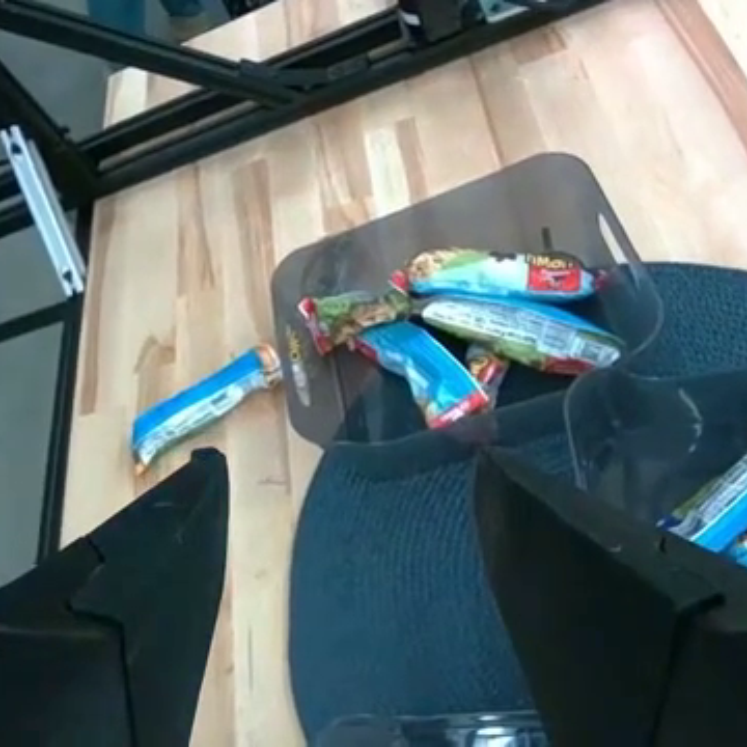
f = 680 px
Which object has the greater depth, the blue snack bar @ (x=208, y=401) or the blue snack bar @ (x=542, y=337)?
The blue snack bar @ (x=208, y=401)

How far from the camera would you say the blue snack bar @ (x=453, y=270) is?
15.9 inches

